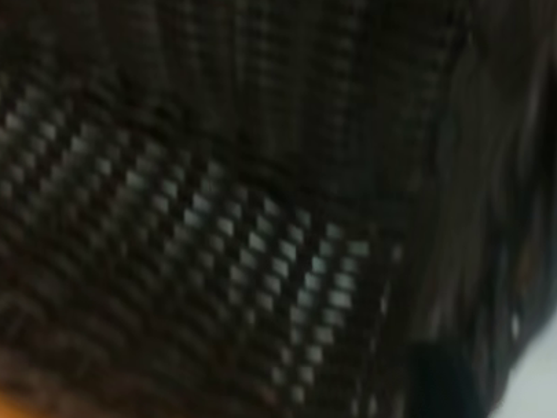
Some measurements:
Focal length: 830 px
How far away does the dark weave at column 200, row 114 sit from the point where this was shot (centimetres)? 24.9 centimetres from the camera.
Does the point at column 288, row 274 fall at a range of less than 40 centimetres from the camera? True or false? True
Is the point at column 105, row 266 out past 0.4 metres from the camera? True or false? False
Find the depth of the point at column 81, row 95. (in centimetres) It's roughly 26.2 centimetres from the lens.
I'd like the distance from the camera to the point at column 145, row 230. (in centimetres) Roughly 23.7 centimetres from the viewpoint.
